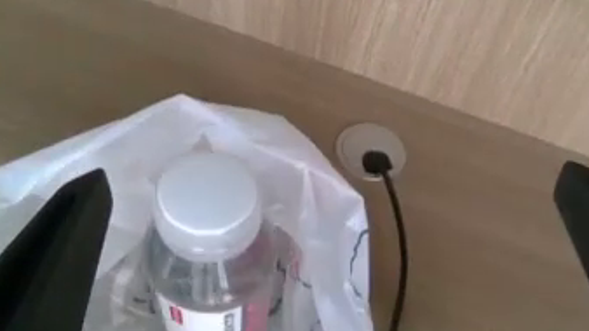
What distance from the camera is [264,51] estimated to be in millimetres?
534

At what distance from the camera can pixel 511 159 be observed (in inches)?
18.87

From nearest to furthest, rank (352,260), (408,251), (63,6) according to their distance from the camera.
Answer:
1. (352,260)
2. (408,251)
3. (63,6)

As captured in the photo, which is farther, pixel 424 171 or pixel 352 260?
pixel 424 171

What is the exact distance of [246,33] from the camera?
21.46 inches

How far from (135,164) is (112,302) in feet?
0.32

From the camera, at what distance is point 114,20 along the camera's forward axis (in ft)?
1.77

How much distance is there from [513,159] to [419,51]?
12.1 centimetres

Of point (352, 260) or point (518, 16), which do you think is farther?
point (518, 16)

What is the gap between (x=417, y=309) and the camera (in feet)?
1.26

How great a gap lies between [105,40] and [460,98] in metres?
0.32

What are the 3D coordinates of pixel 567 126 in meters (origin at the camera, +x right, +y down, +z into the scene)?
(0.230, -0.032, 0.480)

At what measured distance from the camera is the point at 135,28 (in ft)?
1.75

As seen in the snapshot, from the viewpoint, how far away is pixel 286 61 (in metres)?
0.53

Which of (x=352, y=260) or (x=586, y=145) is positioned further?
(x=586, y=145)

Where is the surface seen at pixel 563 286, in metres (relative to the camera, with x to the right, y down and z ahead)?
(0.197, 0.089, 0.407)

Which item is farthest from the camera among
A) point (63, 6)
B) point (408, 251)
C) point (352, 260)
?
point (63, 6)

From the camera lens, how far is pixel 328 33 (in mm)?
510

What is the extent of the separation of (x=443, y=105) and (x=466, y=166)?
0.07 meters

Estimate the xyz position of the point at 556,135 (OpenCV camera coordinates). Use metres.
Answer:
(0.226, -0.026, 0.490)

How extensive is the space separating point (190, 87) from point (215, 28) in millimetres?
81

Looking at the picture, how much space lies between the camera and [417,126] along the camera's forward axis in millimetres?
494

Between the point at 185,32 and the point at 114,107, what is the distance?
0.11 metres
